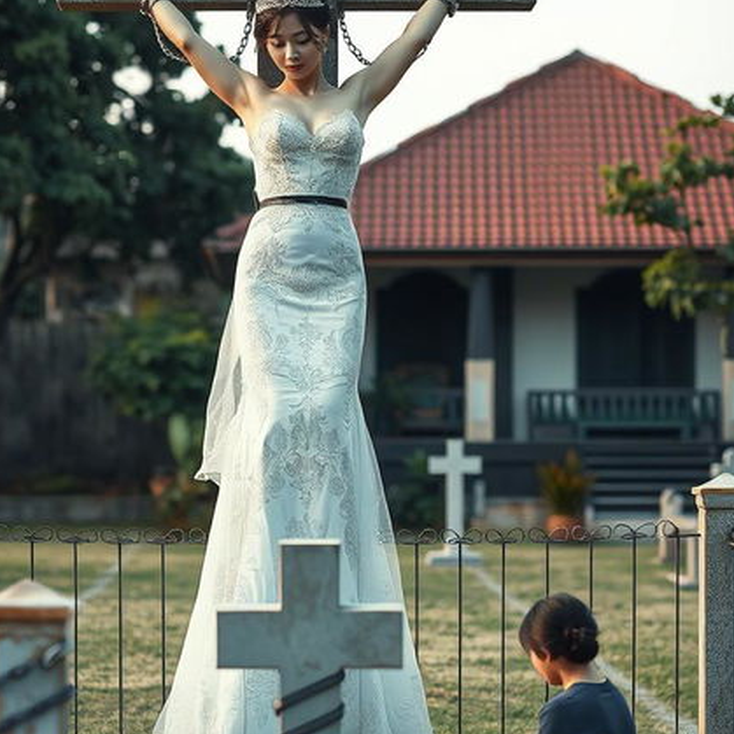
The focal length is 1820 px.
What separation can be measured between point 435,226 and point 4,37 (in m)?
6.85

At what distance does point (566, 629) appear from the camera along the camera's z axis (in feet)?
17.9

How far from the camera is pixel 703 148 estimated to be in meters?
29.0

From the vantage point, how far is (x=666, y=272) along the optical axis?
20.6 meters

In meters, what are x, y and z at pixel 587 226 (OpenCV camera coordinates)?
(3.23, -2.05, 26.85)

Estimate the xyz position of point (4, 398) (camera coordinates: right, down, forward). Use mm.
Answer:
(-5959, 517, 29753)

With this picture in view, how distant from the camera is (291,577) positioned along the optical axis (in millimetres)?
4319

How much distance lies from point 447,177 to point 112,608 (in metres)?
14.2

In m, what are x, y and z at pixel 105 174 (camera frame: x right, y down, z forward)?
(-3.60, -2.66, 25.08)

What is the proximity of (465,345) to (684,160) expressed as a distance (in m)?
9.12

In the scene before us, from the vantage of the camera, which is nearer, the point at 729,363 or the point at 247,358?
the point at 247,358

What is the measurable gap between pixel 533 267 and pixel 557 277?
0.69 metres

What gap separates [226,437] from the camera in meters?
6.32

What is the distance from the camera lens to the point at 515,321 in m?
28.3

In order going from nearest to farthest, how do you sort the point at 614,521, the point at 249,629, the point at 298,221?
the point at 249,629
the point at 298,221
the point at 614,521

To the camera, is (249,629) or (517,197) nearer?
(249,629)

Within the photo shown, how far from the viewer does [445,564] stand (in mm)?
19286

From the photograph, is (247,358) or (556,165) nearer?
(247,358)

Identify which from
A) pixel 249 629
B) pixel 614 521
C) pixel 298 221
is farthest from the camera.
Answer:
pixel 614 521

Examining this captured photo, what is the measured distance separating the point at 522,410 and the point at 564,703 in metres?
22.6

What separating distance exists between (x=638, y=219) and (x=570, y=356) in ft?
26.3

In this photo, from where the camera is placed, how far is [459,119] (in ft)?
97.1

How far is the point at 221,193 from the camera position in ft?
90.4
